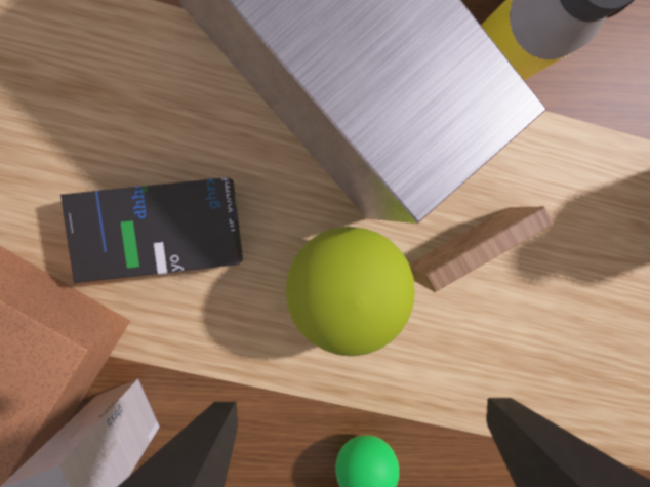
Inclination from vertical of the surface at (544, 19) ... 22 degrees
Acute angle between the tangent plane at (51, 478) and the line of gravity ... 90 degrees
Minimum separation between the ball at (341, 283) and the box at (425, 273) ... 7 mm
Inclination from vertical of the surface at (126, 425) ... 0 degrees
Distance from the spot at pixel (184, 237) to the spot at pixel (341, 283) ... 100 mm
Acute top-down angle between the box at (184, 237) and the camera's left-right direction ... 6 degrees
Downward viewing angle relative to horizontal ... 84 degrees
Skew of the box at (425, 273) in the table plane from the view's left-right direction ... 29 degrees
